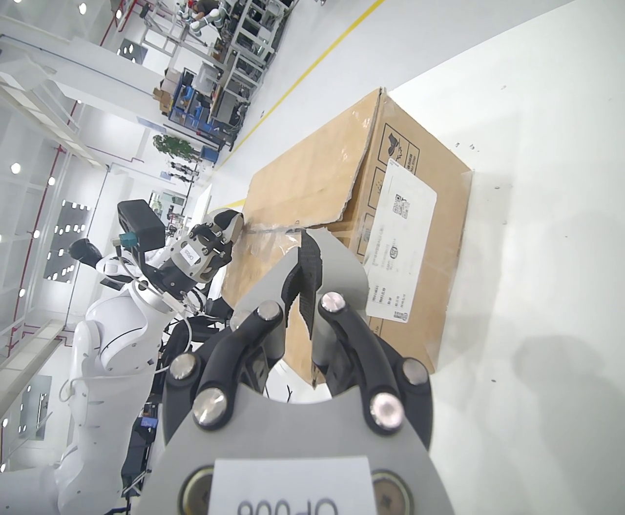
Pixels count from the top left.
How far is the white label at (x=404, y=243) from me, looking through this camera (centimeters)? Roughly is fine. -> Roughly 20 centimeters.
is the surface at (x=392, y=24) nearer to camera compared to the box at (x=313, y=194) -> Nope
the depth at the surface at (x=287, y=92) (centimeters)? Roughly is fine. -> Estimated at 293 centimeters.
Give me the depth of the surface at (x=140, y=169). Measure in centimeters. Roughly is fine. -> Roughly 625 centimeters from the viewpoint.
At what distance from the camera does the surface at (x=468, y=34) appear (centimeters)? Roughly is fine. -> 97 centimeters from the camera.
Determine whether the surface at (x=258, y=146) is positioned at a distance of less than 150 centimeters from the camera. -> Nope
